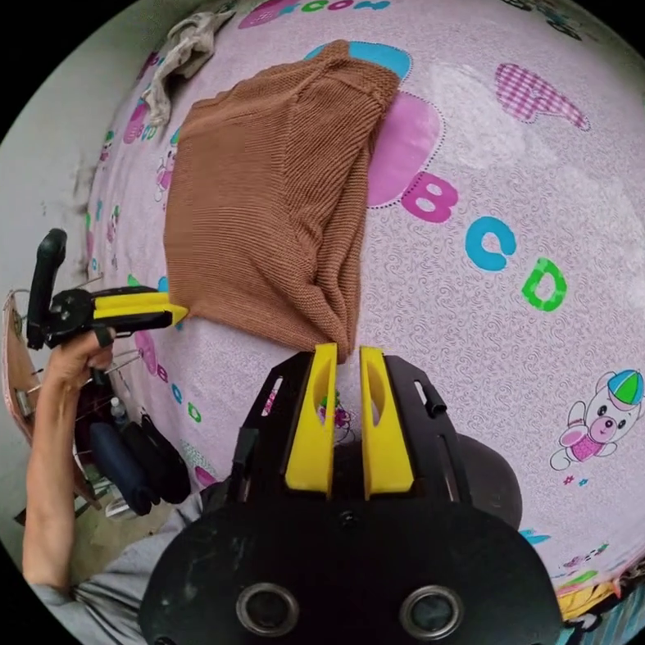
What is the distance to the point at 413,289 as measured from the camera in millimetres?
117

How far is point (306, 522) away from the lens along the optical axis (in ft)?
0.134

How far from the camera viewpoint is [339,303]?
13.2 cm

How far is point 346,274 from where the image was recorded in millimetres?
132

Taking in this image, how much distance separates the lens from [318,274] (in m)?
0.137
